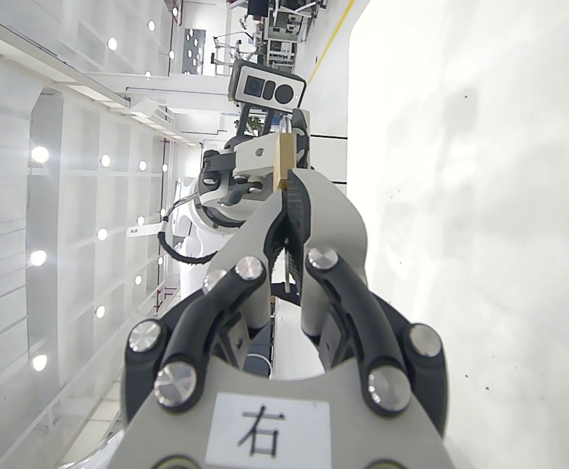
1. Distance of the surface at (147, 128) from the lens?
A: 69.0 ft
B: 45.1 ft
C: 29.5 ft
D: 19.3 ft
D
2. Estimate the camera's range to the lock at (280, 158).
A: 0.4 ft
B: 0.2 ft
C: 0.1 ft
A
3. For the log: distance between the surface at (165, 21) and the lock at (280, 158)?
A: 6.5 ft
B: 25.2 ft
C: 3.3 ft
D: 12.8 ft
B
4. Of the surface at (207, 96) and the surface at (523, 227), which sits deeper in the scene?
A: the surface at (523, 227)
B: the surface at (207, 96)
B
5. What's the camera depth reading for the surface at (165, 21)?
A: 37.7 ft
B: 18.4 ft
B
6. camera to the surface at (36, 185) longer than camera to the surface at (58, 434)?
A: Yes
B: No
B
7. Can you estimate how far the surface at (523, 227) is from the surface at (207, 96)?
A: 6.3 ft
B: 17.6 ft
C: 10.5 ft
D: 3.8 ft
B
